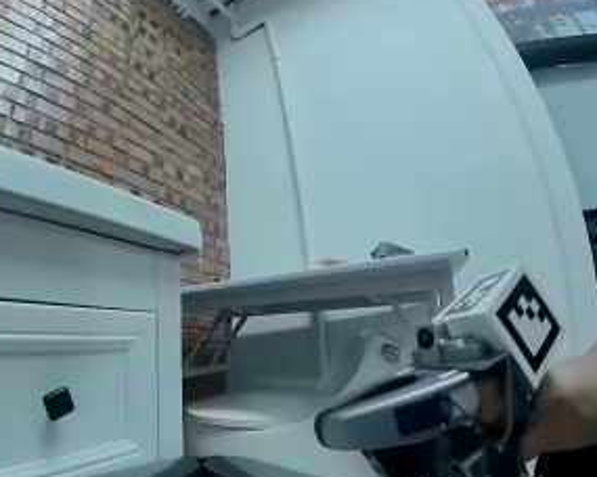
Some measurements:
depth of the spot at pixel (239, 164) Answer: It's roughly 1.515 metres from the lens.
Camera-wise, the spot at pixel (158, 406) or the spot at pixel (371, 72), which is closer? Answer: the spot at pixel (158, 406)
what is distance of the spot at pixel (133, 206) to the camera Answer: Depth: 0.359 metres.
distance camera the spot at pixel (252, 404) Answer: Maybe 0.817 metres.
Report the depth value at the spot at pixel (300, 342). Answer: Approximately 1.168 metres.
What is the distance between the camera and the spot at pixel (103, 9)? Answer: Around 0.989 metres.
